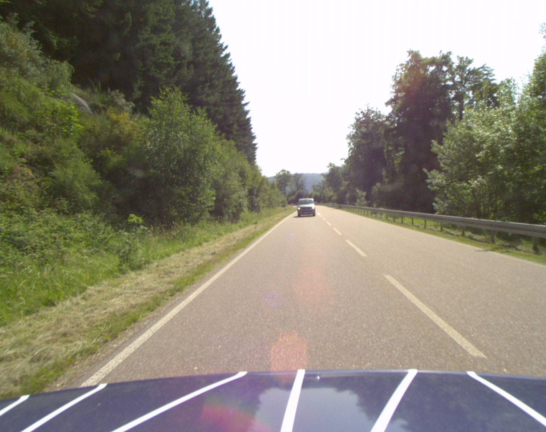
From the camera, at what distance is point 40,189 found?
10890mm

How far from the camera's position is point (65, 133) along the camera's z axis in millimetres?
13081

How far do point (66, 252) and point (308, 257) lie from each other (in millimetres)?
6370

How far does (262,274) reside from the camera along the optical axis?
790 cm

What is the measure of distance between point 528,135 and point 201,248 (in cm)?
1319

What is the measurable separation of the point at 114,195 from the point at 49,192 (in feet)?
10.6

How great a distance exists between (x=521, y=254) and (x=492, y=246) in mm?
1692

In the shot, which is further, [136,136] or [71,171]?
[136,136]

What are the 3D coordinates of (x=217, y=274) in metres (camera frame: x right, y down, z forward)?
(-1.30, 1.42, 8.28)

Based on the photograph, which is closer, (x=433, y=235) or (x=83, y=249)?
(x=83, y=249)

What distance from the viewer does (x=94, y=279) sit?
23.8ft

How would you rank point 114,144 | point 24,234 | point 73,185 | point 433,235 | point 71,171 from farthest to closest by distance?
point 114,144 → point 433,235 → point 71,171 → point 73,185 → point 24,234

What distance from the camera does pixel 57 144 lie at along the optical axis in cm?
1224

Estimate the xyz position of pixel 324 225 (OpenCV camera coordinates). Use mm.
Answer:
(3543, 639, 21736)

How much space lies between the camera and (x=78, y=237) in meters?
9.74

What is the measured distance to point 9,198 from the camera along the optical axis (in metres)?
9.62

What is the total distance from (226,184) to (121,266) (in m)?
14.3

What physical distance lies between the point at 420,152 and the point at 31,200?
137ft

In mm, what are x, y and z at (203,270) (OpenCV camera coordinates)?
(-1664, 1332, 8490)

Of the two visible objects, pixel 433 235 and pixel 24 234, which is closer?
pixel 24 234

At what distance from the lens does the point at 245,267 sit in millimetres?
8784

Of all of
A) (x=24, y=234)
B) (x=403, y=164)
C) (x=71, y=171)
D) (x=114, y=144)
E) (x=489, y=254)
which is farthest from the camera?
(x=403, y=164)

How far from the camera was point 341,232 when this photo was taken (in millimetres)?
16720
